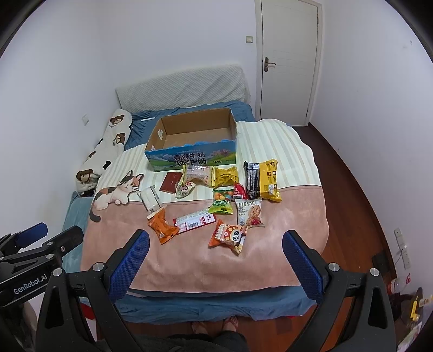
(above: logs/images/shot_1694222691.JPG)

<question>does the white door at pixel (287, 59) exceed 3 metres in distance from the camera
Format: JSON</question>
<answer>{"value": false}</answer>
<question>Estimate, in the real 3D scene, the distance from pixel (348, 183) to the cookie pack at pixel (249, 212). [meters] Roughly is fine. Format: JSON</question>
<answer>{"value_m": 1.67}</answer>
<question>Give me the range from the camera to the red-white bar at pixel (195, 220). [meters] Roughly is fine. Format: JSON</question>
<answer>{"value_m": 0.52}</answer>
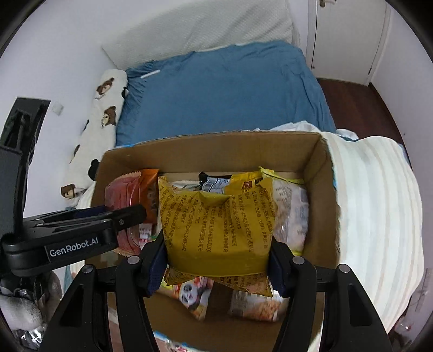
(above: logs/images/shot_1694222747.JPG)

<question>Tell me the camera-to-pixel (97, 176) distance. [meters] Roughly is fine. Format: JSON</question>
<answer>{"value_m": 0.23}</answer>
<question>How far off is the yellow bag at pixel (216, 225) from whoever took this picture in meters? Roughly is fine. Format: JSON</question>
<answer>{"value_m": 0.10}</answer>
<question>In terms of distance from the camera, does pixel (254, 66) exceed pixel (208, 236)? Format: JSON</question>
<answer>{"value": true}</answer>
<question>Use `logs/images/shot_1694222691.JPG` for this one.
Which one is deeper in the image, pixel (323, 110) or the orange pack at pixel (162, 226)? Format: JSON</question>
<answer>{"value": "pixel (323, 110)"}</answer>
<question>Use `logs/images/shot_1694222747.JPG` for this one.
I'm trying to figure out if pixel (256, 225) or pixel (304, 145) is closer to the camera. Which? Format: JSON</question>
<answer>{"value": "pixel (256, 225)"}</answer>
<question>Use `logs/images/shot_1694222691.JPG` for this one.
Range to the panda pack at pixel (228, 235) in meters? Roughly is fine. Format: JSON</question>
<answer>{"value_m": 0.45}</answer>
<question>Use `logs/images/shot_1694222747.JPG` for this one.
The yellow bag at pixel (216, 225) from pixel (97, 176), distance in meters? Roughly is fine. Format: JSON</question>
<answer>{"value_m": 0.24}</answer>
